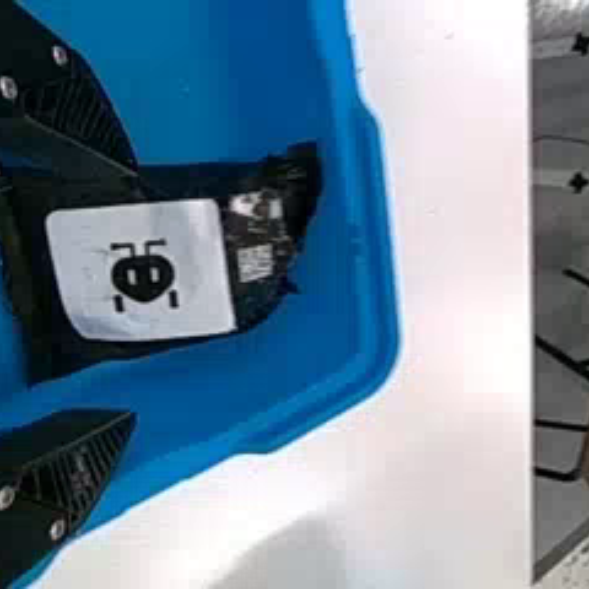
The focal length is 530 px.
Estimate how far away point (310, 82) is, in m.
0.204
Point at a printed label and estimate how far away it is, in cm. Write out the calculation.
Location: (138, 251)
Endpoints: (56, 279), (225, 265)
Size in the image = sqrt((225 - 56)**2 + (279 - 265)**2) = 170 px
Actual size ~ 6.5 cm
Distance from the camera = focal length * actual size / size in the image = 530 * 6.5 / 170 = 20.3 cm
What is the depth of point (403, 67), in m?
0.297
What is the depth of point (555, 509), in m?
2.210
